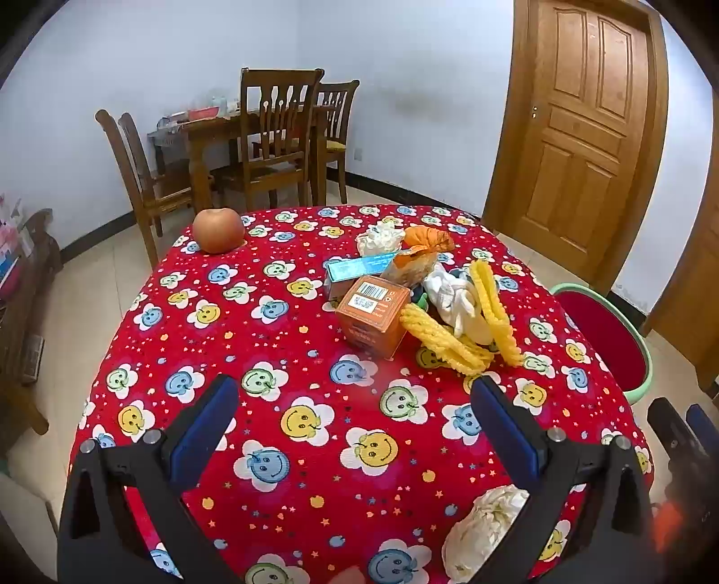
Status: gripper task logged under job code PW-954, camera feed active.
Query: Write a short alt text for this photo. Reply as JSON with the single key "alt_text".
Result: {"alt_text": "A robot gripper facing a table with a bright patterned cloth and a pile of small items, in a room with wooden chairs and a door."}
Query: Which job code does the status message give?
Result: The status message gives the job code PW-954.
Query: please estimate depth for the table at pixel (279, 359)
A rough figure will do.
Result: 0.22 m
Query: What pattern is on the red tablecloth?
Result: Smiley-faced flowers
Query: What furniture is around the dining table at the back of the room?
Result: Wooden chairs stand around the dining table at the back.
